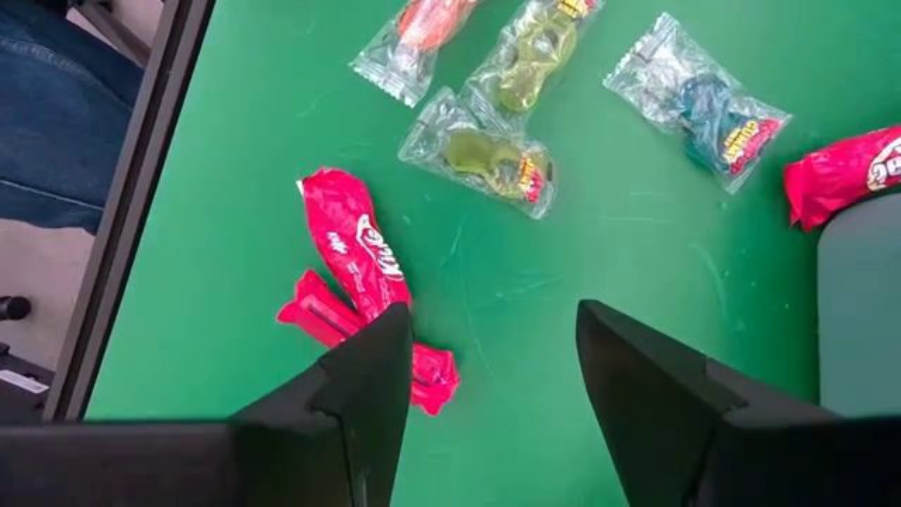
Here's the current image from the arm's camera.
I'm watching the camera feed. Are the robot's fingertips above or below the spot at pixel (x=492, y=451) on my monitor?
above
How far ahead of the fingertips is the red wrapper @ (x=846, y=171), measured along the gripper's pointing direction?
88 mm
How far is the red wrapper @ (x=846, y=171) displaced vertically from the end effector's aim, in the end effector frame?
up by 22 mm
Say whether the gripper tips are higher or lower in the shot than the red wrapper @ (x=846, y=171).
lower
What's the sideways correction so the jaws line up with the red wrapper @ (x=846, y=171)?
right by 151 mm
